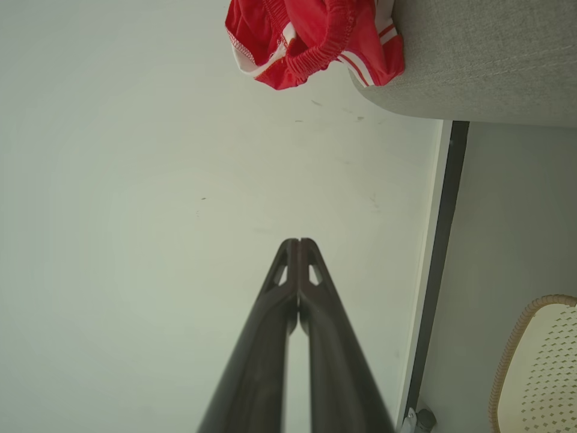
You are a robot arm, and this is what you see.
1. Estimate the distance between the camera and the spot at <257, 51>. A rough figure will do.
12 inches, roughly.
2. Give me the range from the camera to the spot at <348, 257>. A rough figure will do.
It's about 29 inches away.
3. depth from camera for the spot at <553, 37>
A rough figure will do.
Roughly 5 inches.
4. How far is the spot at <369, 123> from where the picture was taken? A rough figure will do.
The depth is 25 inches.
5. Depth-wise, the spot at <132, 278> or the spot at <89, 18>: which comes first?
Pretty sure it's the spot at <89, 18>.
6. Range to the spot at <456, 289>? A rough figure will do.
About 28 inches from the camera.
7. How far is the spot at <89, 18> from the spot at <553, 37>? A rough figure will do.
Straight line: 26 inches.
